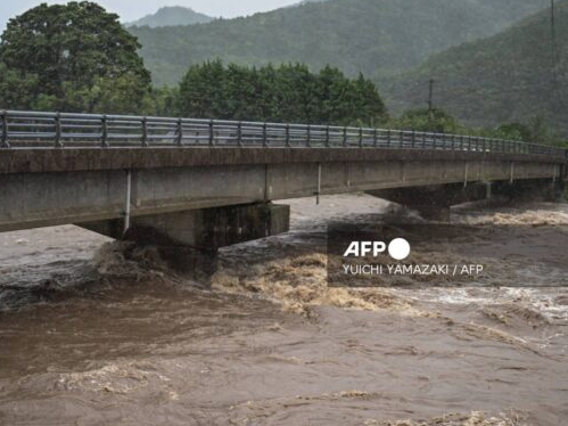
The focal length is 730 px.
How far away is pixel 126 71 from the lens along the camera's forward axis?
62889 millimetres

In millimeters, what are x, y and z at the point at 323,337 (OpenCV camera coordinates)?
(813, 2541, 15056)

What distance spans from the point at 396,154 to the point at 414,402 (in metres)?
21.4

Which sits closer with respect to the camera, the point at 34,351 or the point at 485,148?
the point at 34,351

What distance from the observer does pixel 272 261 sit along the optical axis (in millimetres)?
23606

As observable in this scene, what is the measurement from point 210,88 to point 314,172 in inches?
2059

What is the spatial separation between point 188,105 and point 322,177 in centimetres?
5177

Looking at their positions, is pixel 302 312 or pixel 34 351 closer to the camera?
pixel 34 351

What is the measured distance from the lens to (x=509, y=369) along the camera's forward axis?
13222 mm

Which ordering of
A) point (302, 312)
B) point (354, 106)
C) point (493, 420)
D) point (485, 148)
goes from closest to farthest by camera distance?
point (493, 420)
point (302, 312)
point (485, 148)
point (354, 106)

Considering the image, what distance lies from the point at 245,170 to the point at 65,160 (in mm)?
7785

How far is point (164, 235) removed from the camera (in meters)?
21.1

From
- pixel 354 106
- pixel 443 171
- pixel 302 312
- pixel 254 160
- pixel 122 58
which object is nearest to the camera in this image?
pixel 302 312

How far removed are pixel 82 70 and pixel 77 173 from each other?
47.0m

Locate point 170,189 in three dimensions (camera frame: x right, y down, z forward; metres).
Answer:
(-2.96, -0.61, 19.05)

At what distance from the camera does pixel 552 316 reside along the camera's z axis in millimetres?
17590

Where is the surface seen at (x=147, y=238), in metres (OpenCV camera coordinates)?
(-3.97, 0.74, 21.33)

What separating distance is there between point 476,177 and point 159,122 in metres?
26.9

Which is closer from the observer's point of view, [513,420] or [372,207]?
[513,420]

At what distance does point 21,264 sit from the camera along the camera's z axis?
2130cm

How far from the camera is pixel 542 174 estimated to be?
55046mm

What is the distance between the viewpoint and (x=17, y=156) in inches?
552

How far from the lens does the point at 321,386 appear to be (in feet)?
39.1
